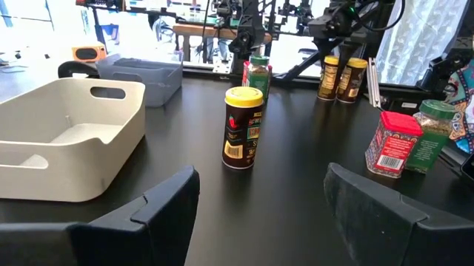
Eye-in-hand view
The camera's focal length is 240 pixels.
<question>How much is the width of the yellow-lidded jar at pixel (244, 97)?</question>
<answer>~4.8 centimetres</answer>
<question>How much length does the yellow-lidded jar at pixel (244, 97) have?</question>
<answer>~12.1 centimetres</answer>
<question>Now determine: the yellow-lidded jar at pixel (244, 97) or the white bin at pixel (72, 132), which is farther from the camera?</question>
<answer>The white bin</answer>
<question>Farther one, the green-lidded jar at pixel (257, 81) or the red square-topped box?</question>
<answer>The green-lidded jar</answer>
<question>Sanity check: how long is the red square-topped box really?</question>
<answer>~9.9 centimetres</answer>
